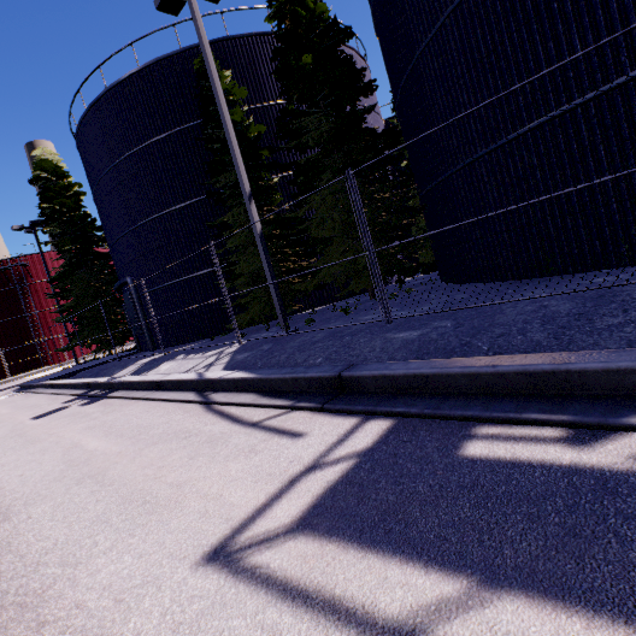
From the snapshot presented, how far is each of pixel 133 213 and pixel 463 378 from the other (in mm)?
18494

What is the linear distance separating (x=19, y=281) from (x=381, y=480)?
48968 millimetres

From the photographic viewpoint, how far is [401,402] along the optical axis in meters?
3.63

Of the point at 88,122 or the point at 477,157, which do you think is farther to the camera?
the point at 88,122

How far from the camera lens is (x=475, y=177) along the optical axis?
921 cm

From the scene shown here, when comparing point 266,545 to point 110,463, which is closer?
point 266,545

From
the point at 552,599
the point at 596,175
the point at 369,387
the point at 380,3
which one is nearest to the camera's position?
the point at 552,599

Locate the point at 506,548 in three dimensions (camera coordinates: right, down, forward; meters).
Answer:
(0.83, 1.03, 1.79)

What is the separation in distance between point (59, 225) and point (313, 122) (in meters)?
20.4

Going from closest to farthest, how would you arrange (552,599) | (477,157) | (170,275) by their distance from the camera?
(552,599) → (477,157) → (170,275)

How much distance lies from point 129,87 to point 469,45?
14.9m

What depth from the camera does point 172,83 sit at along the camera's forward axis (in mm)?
16079

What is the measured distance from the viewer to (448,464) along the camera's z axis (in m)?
2.57

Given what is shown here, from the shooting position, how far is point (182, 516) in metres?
2.77

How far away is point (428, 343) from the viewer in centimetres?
563

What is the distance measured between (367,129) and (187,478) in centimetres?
1265

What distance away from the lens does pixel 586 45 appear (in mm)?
6492

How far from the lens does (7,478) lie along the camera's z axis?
479cm

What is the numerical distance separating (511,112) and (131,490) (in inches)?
357

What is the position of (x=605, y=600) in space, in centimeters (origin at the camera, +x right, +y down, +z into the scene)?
(102, 101, 146)

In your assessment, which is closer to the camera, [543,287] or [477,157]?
[543,287]

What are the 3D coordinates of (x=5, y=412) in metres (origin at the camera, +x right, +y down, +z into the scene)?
(-9.98, 3.01, 11.81)

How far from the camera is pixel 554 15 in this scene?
6707 millimetres
